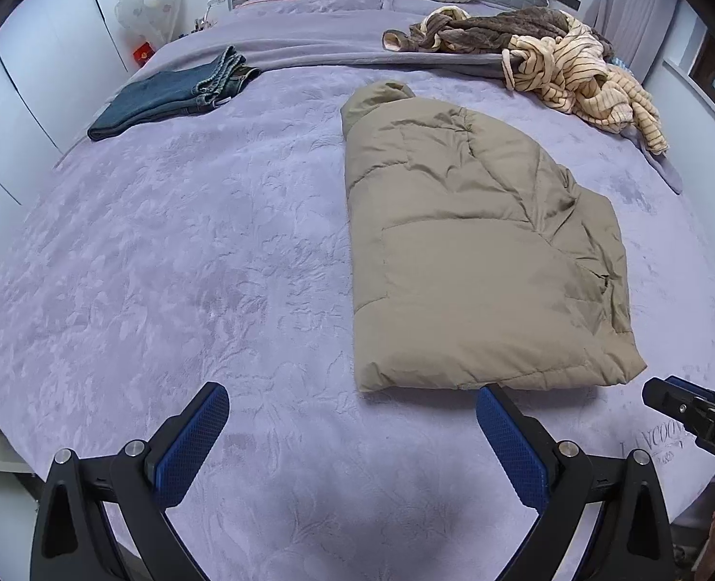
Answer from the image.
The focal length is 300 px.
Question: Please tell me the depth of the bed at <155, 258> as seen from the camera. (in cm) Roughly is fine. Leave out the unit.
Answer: 32

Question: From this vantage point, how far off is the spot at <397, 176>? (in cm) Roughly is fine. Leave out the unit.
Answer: 24

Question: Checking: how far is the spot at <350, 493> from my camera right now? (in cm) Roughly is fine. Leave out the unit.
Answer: 22

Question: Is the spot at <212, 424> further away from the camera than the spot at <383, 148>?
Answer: no

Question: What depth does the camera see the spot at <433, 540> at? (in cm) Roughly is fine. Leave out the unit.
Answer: 19

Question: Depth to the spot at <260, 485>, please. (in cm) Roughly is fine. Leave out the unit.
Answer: 22

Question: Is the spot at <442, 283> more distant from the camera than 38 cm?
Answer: no

